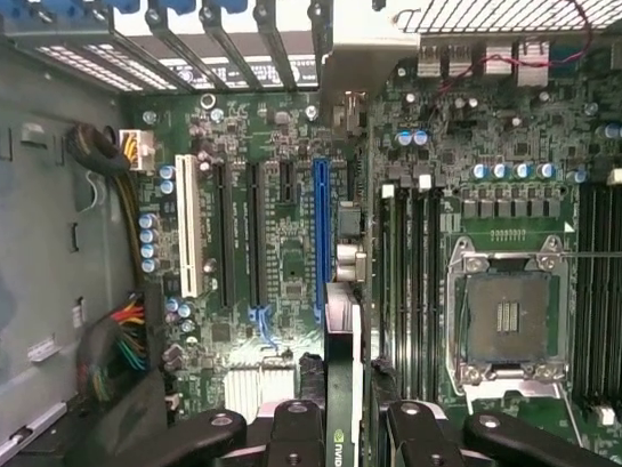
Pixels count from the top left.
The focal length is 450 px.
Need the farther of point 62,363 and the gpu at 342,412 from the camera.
point 62,363
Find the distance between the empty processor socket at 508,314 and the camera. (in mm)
279
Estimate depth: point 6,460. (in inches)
6.9
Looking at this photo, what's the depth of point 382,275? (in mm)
280
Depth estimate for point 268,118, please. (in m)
0.277
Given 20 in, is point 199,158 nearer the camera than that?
yes
